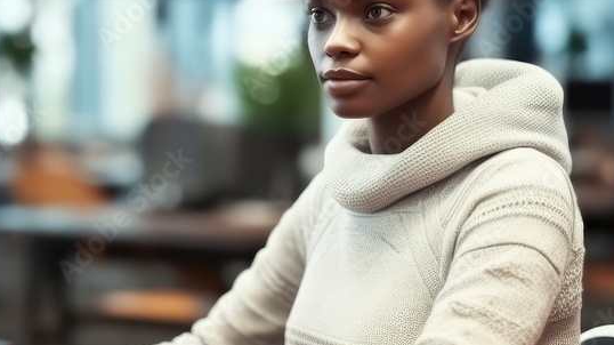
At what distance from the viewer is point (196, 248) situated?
4.61 m

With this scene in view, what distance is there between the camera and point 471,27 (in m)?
1.29

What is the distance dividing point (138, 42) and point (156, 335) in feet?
17.8

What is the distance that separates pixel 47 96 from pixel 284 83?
4.78 m

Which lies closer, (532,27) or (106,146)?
(532,27)

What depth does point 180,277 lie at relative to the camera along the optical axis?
5.09 metres

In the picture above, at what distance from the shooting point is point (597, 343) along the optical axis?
1.43 meters

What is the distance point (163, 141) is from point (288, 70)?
66 centimetres

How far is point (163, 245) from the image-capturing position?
185 inches

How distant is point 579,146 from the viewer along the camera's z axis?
20.0ft

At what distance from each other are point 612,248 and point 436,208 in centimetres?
436

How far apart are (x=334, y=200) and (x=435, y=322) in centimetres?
34

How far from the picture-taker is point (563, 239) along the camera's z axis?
1.11 m

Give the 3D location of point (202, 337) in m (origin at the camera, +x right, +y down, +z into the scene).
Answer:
(-0.15, 0.23, 1.52)

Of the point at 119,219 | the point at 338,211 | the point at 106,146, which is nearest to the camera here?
the point at 338,211

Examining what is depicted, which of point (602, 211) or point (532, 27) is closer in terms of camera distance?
point (602, 211)

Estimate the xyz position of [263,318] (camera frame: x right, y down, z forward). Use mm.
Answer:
(-61, 201, 1509)

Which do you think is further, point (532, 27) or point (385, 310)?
point (532, 27)

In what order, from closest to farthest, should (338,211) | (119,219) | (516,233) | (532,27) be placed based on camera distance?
(516,233)
(338,211)
(119,219)
(532,27)

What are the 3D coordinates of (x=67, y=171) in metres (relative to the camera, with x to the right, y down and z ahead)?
(-1.32, 0.00, 5.95)

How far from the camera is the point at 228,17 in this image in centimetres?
968

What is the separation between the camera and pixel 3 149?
7412 mm

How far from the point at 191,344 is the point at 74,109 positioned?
8134 mm
